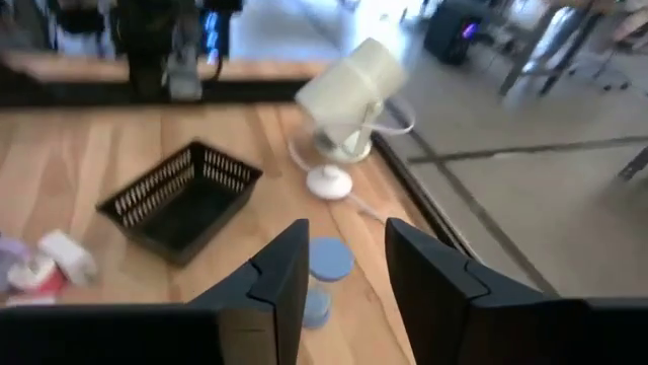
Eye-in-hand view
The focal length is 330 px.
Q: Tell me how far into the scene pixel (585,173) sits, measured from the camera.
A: about 223.6 cm
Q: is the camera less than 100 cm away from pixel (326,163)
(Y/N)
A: Y
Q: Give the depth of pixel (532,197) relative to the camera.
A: about 194.6 cm
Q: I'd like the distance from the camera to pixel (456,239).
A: about 44.5 cm
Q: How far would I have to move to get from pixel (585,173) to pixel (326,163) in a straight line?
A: about 247.2 cm
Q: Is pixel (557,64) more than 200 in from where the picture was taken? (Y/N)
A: N
